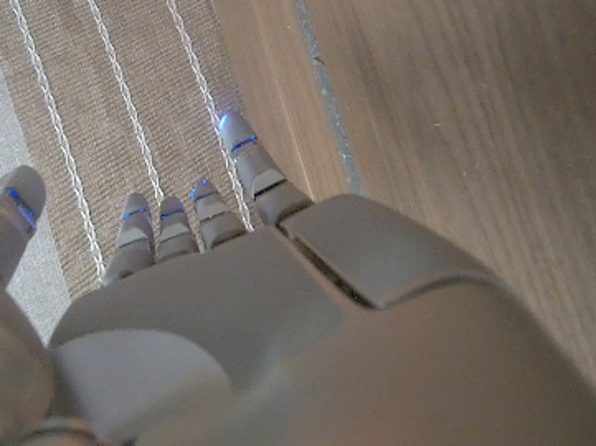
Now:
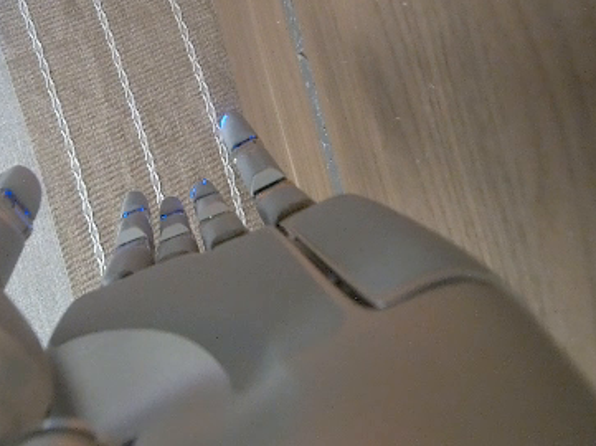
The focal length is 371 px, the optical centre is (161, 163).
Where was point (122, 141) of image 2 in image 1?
[125, 156]
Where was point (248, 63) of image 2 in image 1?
[255, 72]
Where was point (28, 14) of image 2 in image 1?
[27, 28]
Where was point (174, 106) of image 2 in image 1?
[178, 119]
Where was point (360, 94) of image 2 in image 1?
[389, 100]
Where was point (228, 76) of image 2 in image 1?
[234, 87]
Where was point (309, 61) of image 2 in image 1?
[326, 66]
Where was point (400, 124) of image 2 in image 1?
[441, 131]
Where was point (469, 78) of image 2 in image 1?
[537, 74]
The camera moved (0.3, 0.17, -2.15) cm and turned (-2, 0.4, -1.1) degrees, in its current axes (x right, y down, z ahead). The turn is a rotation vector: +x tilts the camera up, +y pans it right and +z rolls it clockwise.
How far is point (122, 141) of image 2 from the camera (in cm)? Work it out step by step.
In image 1: (125, 156)
Lens distortion: small
Without the rotation = (125, 156) rotated by (2, -0.4, 1.1) degrees = (123, 142)
Disparity in x = 123 - 122 = 1 px, too small to triangulate
Depth by eye ≈ 52.5 cm
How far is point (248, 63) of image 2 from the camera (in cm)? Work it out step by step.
In image 1: (255, 72)
Lens distortion: small, but non-square pixels can throw off triangulation
Depth by eye ≈ 42.9 cm
